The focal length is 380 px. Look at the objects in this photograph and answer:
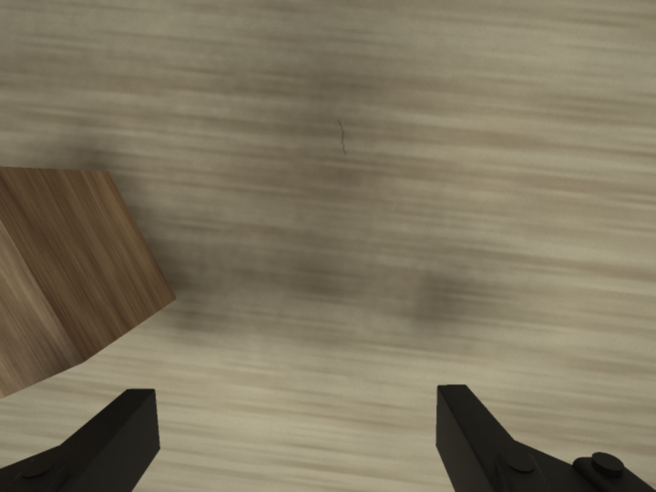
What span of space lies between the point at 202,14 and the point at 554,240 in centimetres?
14.3

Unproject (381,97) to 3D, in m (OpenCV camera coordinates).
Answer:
(0.018, -0.050, 0.130)

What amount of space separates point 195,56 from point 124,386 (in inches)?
5.01

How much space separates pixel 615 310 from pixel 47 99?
0.706ft

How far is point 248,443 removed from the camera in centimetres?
15.4

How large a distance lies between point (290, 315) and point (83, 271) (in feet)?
0.224

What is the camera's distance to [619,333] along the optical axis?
139 millimetres

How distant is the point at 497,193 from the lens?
0.133m

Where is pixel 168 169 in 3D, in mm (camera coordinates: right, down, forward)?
(-57, -28, 137)

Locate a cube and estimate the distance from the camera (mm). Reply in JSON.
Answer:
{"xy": [68, 271], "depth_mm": 101}

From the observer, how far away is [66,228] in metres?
0.107

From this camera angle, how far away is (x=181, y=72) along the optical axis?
0.132 metres

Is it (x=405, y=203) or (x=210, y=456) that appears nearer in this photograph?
(x=405, y=203)

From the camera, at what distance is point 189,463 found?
0.156 metres

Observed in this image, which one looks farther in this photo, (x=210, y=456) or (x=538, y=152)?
(x=210, y=456)

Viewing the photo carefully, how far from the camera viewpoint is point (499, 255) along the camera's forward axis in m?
0.136

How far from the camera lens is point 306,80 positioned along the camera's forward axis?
13.0 cm
